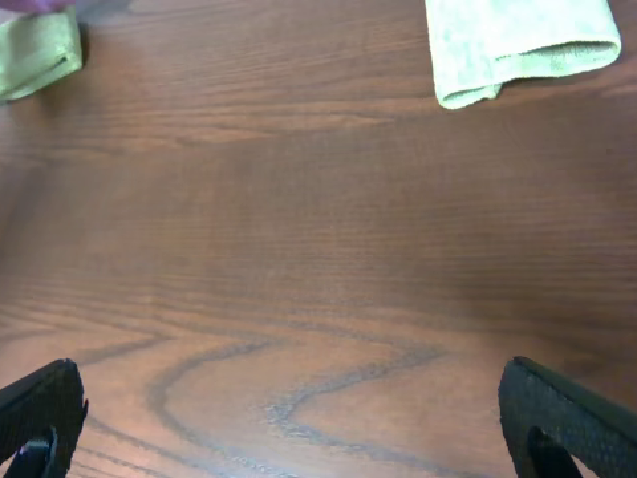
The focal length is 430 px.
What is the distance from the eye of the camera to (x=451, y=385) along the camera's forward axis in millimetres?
257

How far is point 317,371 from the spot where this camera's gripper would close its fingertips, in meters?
0.193

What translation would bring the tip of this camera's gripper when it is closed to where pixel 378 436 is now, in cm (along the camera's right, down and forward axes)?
(4.3, 8.1, 16.1)

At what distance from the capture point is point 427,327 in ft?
0.899

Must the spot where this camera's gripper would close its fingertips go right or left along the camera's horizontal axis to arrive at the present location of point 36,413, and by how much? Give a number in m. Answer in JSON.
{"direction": "left", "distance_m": 0.046}

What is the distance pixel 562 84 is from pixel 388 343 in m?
0.222

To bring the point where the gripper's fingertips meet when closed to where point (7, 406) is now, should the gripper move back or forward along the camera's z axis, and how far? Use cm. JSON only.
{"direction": "back", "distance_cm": 2.4}

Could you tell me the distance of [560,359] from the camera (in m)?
0.248

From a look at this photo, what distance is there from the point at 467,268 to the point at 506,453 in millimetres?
106

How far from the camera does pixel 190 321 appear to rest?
32.2cm

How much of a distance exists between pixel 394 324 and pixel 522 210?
0.111 meters

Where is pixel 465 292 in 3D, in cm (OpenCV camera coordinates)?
(9.1, 3.4, 27.7)

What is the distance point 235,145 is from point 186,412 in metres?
0.226

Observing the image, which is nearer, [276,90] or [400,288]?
[400,288]

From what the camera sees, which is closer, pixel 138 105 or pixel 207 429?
pixel 207 429

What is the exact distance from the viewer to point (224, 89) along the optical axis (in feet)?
1.380

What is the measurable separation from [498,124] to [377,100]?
9.6cm

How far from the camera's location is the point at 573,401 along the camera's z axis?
7.6cm

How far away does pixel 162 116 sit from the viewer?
0.432m

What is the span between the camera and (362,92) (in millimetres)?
368

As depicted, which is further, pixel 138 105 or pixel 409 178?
pixel 138 105

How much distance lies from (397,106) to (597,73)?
0.137 metres

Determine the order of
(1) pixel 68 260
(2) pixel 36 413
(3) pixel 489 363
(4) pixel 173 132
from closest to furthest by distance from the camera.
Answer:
(2) pixel 36 413 → (3) pixel 489 363 → (1) pixel 68 260 → (4) pixel 173 132

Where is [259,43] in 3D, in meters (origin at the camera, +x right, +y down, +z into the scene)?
(-0.061, -0.200, 0.434)

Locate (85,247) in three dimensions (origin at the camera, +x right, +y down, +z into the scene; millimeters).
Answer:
(-219, 8, 388)

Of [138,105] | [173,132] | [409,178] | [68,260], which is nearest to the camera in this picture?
[409,178]

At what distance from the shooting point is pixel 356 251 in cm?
30.9
